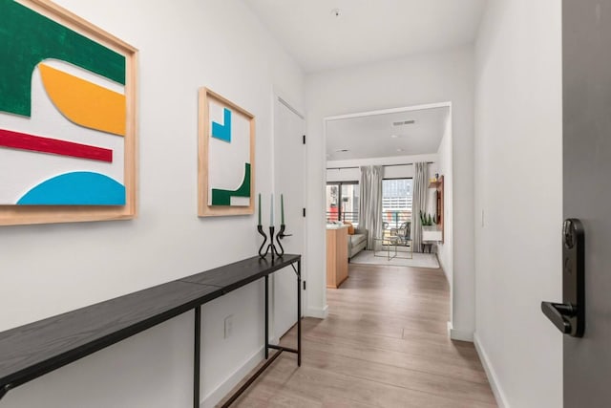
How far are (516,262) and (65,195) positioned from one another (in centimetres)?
193

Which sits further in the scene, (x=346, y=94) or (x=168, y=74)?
(x=346, y=94)

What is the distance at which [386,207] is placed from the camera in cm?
847

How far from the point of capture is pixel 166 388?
1415 millimetres

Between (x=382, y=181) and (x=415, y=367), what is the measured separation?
6663mm

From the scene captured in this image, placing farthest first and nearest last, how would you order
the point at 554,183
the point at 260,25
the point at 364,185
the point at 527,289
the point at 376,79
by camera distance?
the point at 364,185, the point at 376,79, the point at 260,25, the point at 527,289, the point at 554,183

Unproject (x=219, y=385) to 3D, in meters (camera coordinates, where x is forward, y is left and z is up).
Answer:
(1.75, 0.52, -1.08)

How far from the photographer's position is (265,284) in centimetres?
218

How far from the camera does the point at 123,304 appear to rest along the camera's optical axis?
1.10 meters

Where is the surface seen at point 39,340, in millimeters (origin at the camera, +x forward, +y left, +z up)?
(801, 727, -373)

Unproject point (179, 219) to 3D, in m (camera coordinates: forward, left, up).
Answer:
(1.50, 0.65, -0.08)

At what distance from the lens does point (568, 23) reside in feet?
1.89

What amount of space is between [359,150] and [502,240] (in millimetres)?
5714

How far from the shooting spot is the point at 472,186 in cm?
256

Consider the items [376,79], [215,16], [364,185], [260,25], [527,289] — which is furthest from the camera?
[364,185]

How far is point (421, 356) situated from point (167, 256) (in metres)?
2.01

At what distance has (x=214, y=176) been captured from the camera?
171 cm

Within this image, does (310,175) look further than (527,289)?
Yes

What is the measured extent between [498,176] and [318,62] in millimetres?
2013

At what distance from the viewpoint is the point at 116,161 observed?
118 cm

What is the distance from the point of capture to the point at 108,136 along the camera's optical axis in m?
1.15

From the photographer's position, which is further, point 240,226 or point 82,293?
point 240,226

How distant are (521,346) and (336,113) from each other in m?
2.44
